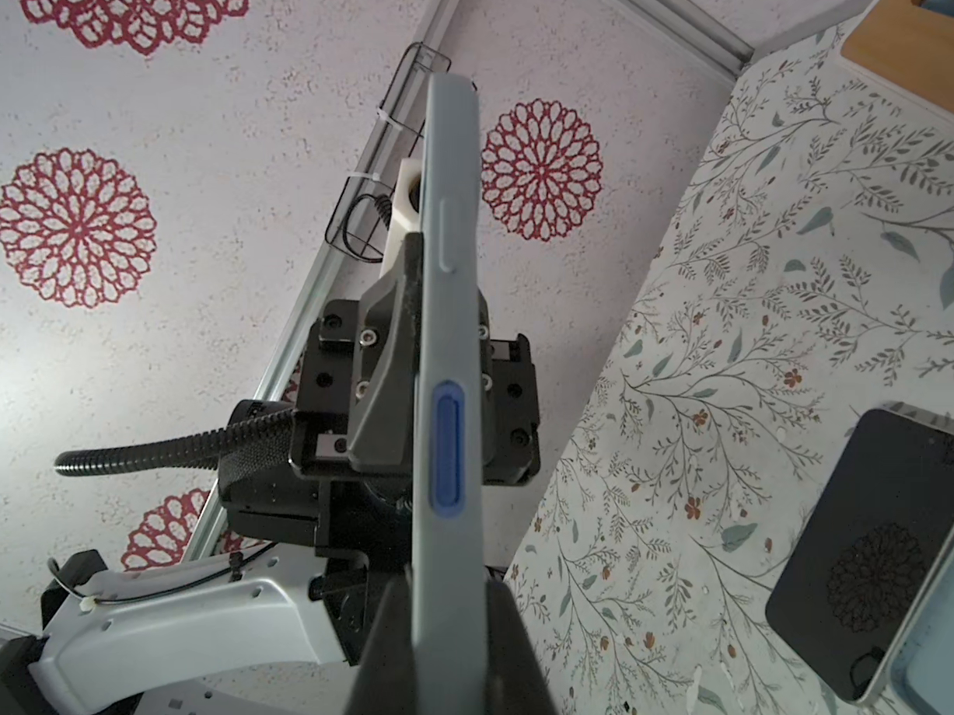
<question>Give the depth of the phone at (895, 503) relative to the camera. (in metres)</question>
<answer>The phone at (895, 503) sits about 0.296 metres away.</answer>
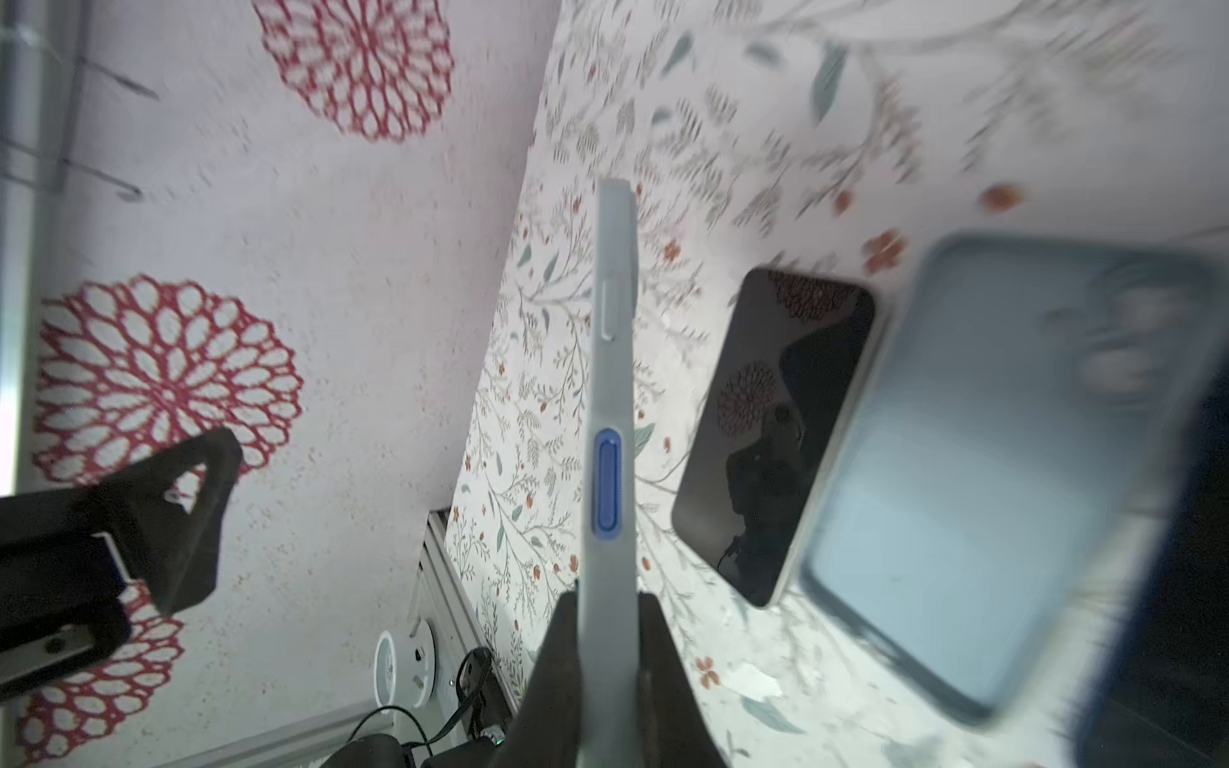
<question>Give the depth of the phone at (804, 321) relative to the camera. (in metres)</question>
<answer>The phone at (804, 321) sits about 0.200 metres away.</answer>
